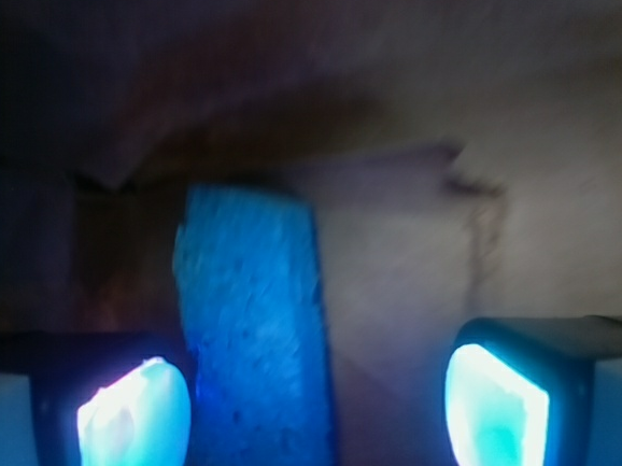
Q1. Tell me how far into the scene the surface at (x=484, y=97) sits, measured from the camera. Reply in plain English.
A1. Estimated at 3.3 inches.

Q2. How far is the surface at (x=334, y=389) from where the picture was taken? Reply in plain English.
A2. 3.4 inches, roughly.

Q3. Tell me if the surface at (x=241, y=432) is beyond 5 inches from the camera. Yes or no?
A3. no

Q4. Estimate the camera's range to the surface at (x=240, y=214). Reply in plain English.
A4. I'd say 2.9 inches.

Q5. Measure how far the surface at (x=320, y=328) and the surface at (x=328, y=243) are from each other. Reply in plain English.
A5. That's roughly 0.8 inches.

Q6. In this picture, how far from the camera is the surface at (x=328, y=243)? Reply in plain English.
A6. Around 3.5 inches.

